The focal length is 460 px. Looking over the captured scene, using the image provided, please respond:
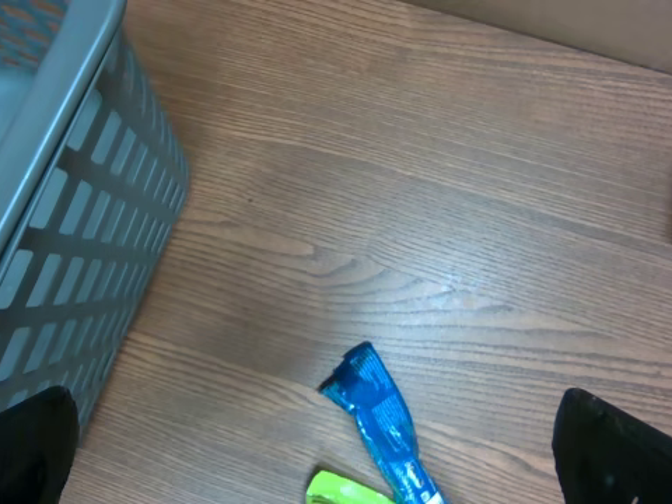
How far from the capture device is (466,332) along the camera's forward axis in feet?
1.373

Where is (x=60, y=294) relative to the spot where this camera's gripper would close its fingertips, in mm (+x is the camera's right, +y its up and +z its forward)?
(-142, 11, 141)

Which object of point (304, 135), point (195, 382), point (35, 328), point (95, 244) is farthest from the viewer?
point (304, 135)

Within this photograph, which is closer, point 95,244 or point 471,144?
point 95,244

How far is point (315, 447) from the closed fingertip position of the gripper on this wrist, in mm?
338

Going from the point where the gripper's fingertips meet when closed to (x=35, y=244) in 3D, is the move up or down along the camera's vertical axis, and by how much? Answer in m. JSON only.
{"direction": "up", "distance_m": 0.037}

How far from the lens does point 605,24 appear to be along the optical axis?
16.47 inches

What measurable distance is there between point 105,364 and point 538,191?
0.411 m

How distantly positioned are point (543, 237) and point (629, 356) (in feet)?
0.427

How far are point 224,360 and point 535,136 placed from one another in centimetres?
35.9

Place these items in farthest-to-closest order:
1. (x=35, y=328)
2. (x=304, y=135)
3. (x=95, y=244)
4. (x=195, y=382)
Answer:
(x=304, y=135) → (x=195, y=382) → (x=95, y=244) → (x=35, y=328)

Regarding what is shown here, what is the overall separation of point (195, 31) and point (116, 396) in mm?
357

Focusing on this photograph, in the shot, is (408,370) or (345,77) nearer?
(408,370)

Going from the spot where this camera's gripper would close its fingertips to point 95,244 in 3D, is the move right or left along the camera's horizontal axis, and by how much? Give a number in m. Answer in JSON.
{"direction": "left", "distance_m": 0.134}

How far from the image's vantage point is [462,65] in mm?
447

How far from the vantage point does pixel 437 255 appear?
1.395ft

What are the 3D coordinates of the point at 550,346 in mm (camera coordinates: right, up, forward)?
(193, -85, 421)

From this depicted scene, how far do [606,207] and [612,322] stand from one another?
106mm

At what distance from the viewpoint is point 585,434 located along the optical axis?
8.2cm

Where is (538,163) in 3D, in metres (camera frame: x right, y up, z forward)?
(0.190, 0.084, 0.439)

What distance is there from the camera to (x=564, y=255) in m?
0.430

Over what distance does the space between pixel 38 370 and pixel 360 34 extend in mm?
395

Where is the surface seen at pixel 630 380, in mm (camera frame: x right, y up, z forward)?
(264, -115, 420)

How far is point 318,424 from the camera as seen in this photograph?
15.91 inches

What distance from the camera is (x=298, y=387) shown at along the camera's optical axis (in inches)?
16.02

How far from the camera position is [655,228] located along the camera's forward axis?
1.433ft
